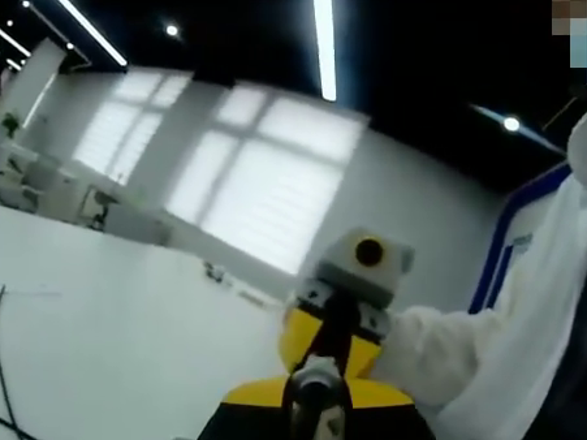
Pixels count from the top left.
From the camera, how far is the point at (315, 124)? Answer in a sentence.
The camera is 2.7 meters from the point at (315, 124).

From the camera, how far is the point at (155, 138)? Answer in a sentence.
The camera is 2.8 meters from the point at (155, 138).

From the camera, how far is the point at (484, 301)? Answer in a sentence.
The camera is 2.0 meters from the point at (484, 301).

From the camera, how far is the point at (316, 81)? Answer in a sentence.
The camera is 2.7 meters from the point at (316, 81).

